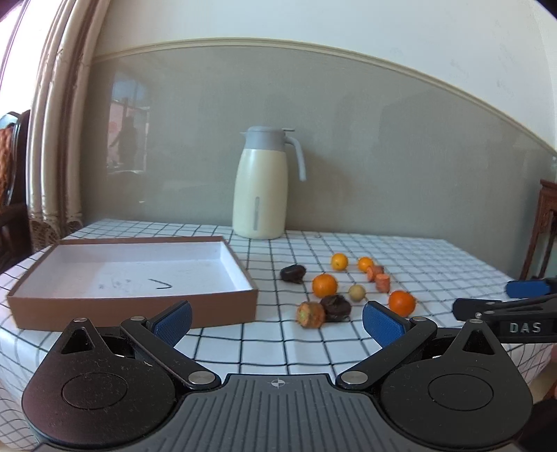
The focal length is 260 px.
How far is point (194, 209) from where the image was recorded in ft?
2.381

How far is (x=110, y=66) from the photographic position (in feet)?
1.875

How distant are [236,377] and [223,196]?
0.697 metres

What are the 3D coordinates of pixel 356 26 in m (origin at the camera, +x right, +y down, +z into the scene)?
(0.252, -0.692, 0.600)

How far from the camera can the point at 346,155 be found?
716mm

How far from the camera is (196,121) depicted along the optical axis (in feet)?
2.164

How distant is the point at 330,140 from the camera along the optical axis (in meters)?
0.700

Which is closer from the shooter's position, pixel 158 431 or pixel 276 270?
pixel 158 431

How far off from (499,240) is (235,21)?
132.2 centimetres

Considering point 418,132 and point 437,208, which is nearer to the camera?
point 418,132

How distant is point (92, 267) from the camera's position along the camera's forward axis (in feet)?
1.218

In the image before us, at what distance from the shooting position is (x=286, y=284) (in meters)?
0.420

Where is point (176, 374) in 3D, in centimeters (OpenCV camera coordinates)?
(-2.8, 3.7, 6.1)

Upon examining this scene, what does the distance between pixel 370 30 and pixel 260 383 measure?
959 mm

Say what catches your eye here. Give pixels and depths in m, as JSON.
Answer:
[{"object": "open brown box", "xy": [132, 274], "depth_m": 0.376}, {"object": "large orange", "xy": [401, 302], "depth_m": 0.328}]

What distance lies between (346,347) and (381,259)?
0.343 meters

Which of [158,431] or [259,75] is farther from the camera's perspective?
[259,75]

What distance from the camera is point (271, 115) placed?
671mm
